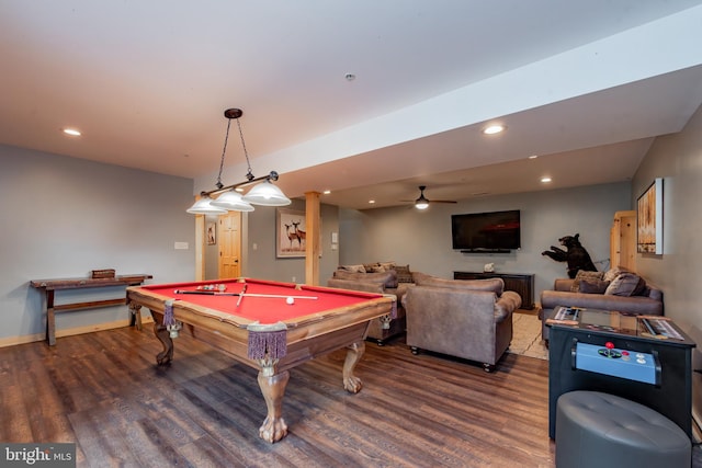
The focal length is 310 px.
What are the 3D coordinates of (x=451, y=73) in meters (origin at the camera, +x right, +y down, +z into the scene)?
(0.72, -1.14, 2.21)

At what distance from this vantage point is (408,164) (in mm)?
3445

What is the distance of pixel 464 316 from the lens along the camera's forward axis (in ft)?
10.5

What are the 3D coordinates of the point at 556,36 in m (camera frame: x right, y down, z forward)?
(1.20, -1.16, 1.82)

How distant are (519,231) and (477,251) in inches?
39.1

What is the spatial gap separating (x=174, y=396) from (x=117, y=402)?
400 millimetres

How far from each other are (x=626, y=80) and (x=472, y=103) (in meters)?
0.88

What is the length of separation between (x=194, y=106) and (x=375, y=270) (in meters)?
3.99

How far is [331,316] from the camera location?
211cm

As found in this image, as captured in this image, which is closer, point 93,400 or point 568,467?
point 568,467

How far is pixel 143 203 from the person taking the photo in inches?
197

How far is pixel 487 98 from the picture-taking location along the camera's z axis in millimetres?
2273

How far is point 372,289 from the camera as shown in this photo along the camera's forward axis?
3.88m

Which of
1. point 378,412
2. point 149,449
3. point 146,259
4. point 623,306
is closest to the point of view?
point 149,449

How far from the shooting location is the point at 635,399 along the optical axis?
1.72 m

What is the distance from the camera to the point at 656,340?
1.61 metres

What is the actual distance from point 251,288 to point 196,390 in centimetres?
111

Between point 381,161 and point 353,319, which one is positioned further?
point 381,161

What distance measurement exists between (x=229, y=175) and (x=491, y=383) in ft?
14.0

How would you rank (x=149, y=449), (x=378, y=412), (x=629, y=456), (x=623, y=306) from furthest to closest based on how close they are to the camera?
(x=623, y=306), (x=378, y=412), (x=149, y=449), (x=629, y=456)

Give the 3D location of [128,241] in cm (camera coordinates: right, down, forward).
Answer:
(-346, 12, 484)

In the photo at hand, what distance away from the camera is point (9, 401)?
2.45 meters
